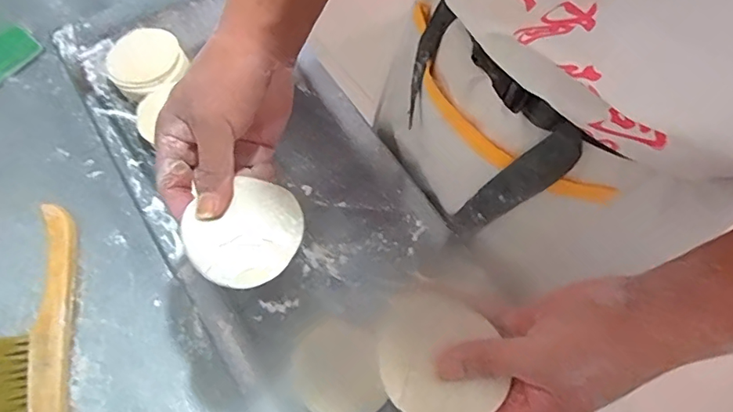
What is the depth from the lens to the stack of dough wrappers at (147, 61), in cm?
61.7
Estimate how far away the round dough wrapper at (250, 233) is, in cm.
35.6
